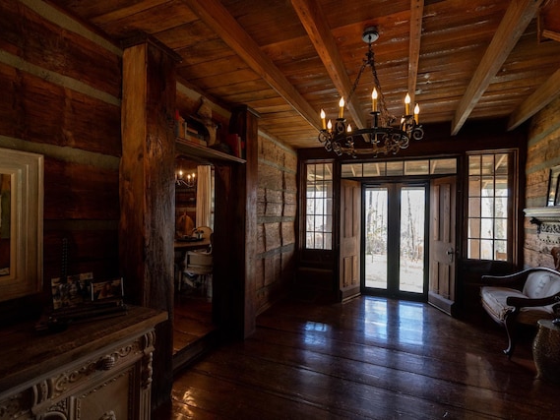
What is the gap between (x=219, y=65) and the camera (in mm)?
2207

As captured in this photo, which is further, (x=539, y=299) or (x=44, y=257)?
(x=539, y=299)

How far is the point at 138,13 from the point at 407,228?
4.42 m

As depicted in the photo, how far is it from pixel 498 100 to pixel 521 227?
5.75 ft

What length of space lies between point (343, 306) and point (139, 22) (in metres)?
4.08

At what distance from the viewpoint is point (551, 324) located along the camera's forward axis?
219 cm

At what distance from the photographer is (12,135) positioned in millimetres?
1434

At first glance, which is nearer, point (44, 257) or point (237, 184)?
point (44, 257)

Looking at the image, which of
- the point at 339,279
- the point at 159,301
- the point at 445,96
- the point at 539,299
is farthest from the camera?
the point at 339,279

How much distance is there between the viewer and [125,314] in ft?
4.95

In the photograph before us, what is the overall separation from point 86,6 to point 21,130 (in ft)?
2.71

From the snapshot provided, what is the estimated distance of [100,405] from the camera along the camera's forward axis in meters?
1.31

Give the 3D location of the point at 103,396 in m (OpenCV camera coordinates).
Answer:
(-0.85, 0.91, 1.32)

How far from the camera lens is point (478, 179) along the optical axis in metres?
3.75

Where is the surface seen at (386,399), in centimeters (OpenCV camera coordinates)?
(83, 147, 200)

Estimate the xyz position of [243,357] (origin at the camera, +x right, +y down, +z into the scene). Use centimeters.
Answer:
(-35, 147, 265)

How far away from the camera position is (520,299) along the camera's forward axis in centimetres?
249

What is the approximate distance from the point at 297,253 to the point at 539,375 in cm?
335

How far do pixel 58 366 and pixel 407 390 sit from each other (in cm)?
234

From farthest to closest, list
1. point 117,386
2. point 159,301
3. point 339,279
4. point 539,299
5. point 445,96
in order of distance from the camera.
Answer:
point 339,279, point 445,96, point 539,299, point 159,301, point 117,386

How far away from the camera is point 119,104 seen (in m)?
1.92

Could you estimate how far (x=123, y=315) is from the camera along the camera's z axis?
1495 millimetres

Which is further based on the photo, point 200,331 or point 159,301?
point 200,331
